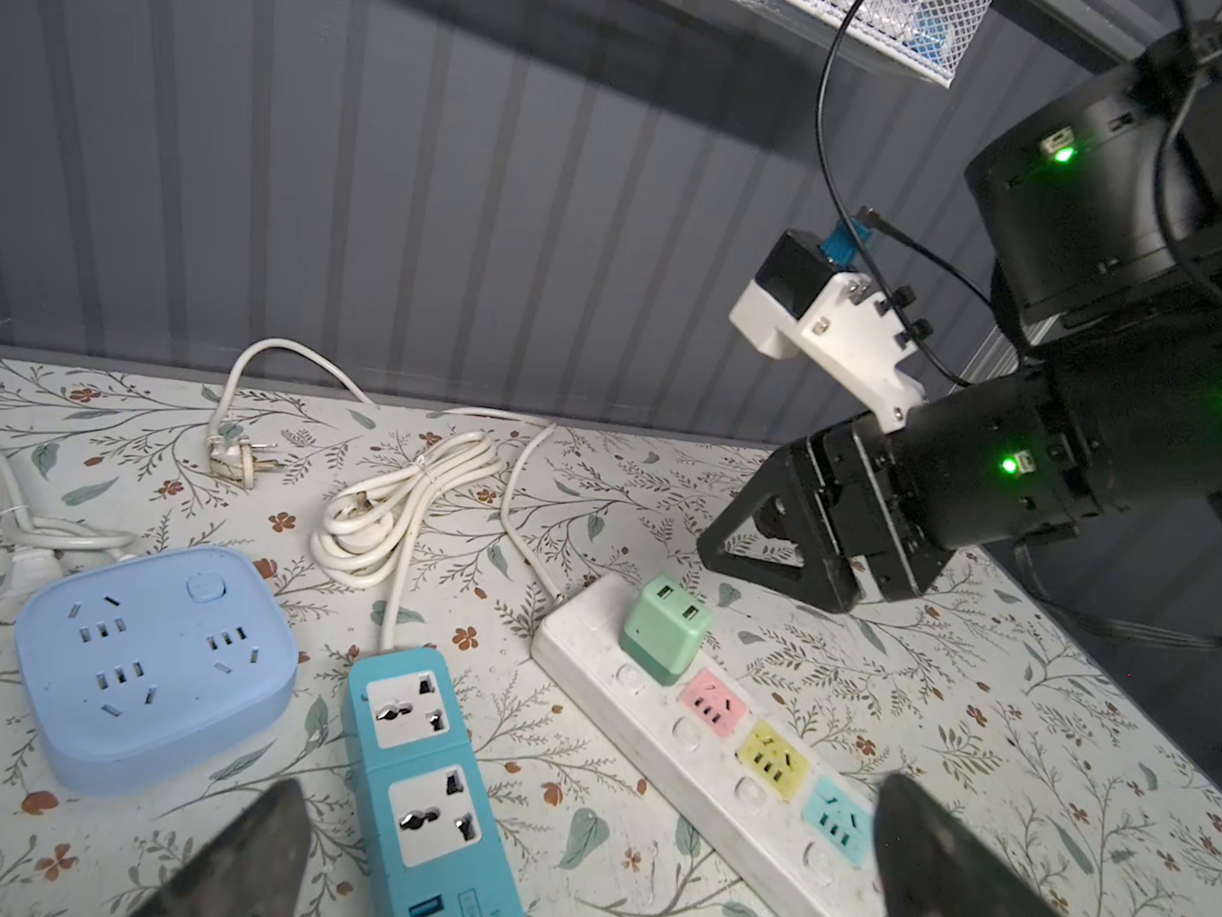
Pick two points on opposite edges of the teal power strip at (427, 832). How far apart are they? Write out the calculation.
True span ≈ 5.5 cm
Edge pixels: (363, 844), (496, 821)
Span in pixels = √((496 - 363)² + (844 - 821)²) = 135 px
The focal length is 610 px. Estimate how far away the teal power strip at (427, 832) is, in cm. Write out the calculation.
Depth = focal length × true span / span in pixels = 610 × 5.5 / 135 = 24.9 cm
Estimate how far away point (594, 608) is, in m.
0.386
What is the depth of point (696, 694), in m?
0.362
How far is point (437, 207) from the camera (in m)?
0.495
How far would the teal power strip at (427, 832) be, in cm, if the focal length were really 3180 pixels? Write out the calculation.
Depth = focal length × true span / span in pixels = 3180 × 5.5 / 135 = 129.6 cm
